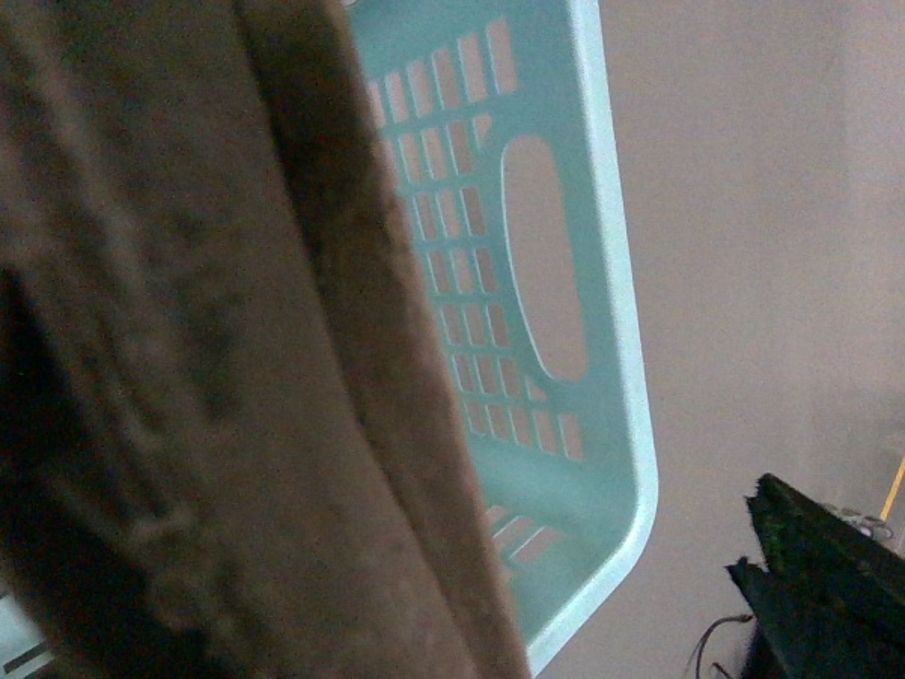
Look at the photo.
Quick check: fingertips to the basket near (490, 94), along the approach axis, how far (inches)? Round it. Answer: roughly 7 in
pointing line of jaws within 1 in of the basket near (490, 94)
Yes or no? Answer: no
